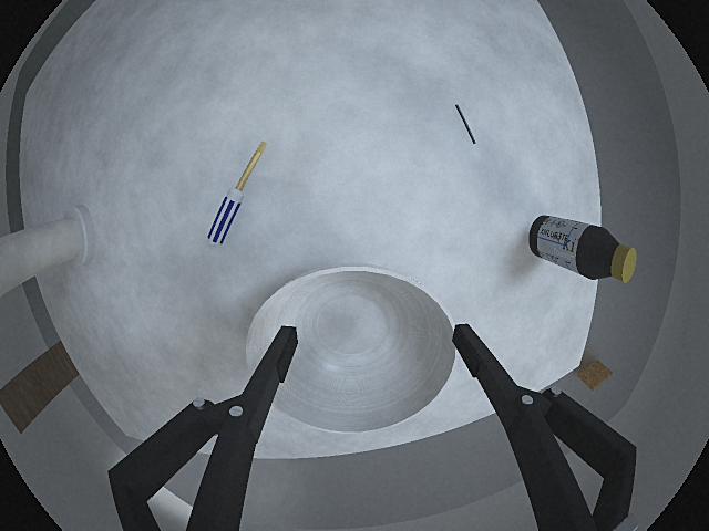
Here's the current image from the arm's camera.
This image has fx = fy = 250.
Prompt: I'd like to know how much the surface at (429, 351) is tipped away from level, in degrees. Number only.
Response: 63

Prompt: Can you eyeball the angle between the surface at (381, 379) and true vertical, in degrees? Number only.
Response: 38

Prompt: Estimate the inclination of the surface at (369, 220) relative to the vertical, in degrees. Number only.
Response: 90

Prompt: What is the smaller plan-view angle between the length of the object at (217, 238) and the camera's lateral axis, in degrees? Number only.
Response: 57

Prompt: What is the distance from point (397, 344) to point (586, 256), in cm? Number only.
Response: 20.4

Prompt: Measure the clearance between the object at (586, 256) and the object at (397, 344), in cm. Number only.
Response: 13.4

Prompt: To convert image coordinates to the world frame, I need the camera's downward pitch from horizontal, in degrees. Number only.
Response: 74

